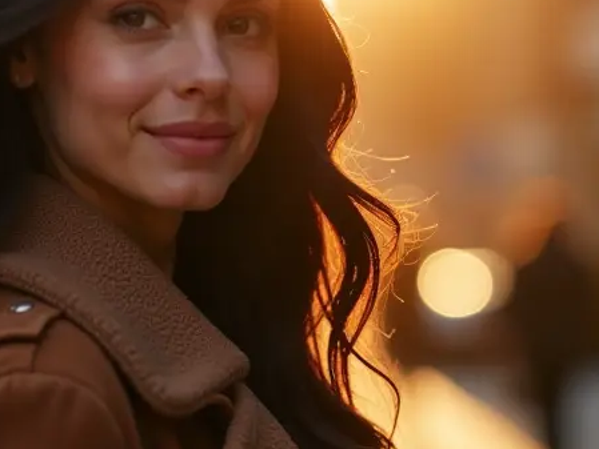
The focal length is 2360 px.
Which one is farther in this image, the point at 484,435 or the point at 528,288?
the point at 484,435

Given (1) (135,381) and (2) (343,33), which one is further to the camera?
(2) (343,33)

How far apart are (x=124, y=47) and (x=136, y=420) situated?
43 centimetres

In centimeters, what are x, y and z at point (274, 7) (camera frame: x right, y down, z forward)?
(-3, -23, 247)

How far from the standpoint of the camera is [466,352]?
102ft

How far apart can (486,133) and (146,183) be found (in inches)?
2544

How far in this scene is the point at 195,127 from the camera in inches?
92.7

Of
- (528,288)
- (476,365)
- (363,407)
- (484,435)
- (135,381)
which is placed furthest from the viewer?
(476,365)

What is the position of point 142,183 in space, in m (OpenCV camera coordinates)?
(-0.16, -0.04, 2.37)

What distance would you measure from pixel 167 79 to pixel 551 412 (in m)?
13.2

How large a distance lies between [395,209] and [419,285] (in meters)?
26.8

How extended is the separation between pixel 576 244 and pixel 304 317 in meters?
13.9

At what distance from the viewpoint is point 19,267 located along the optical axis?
2.22 m

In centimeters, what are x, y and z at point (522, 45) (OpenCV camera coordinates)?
(549, -441, 5844)

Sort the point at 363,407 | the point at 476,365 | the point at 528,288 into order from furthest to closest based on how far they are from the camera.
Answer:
the point at 476,365 → the point at 528,288 → the point at 363,407

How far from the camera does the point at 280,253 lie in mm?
2810

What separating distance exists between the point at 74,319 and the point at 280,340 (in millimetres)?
627

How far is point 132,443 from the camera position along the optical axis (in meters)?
2.04

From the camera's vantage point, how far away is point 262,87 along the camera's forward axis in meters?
2.44

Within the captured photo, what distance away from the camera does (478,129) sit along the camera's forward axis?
68.8m

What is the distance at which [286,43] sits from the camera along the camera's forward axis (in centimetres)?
272

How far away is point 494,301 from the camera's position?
31054 millimetres

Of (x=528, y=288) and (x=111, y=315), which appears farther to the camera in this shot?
(x=528, y=288)
